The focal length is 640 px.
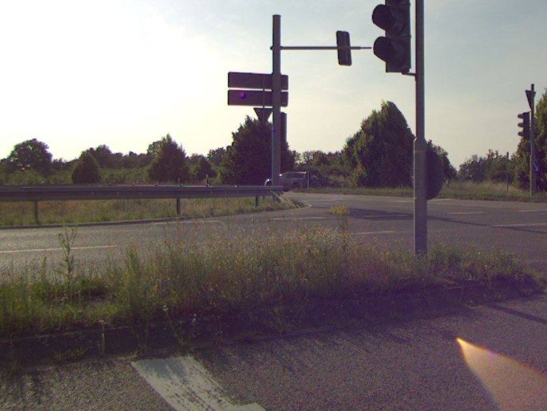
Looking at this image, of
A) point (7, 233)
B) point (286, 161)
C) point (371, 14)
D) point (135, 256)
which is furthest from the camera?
point (286, 161)

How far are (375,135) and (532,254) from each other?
46557mm

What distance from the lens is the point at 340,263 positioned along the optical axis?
22.9 ft

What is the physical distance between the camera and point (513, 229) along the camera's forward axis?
13.3 m

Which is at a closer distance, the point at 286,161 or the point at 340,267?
the point at 340,267

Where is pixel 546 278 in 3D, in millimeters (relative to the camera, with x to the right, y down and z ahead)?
(3425, 875, 7959)

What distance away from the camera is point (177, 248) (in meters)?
6.76

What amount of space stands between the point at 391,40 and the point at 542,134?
41.4 metres

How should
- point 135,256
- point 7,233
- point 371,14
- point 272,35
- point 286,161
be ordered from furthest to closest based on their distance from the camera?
point 286,161 > point 272,35 > point 7,233 > point 371,14 > point 135,256

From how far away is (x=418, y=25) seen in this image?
7628mm

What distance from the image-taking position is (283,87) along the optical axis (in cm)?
2610

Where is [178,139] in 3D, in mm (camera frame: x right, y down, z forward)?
(-11304, -7655, 77271)

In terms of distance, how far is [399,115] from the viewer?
5656 centimetres

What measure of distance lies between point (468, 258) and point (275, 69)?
18.9 meters

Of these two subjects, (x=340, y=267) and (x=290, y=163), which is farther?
(x=290, y=163)

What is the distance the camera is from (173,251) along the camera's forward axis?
6.07 metres

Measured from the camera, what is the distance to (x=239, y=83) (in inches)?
1017

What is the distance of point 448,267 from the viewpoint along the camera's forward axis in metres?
7.58

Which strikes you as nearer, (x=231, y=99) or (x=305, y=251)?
(x=305, y=251)

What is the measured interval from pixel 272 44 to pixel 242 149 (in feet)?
130

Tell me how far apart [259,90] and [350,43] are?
4378 mm

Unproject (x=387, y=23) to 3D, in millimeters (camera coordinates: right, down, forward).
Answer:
(1365, -2091, 7507)

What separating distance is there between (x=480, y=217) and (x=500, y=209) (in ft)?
9.42
